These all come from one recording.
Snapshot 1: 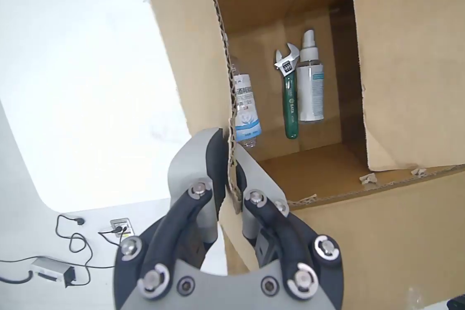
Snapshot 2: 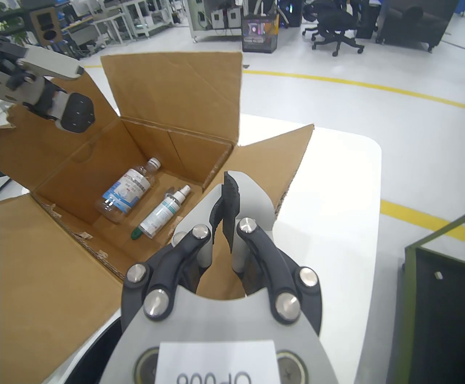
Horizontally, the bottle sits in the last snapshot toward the left.
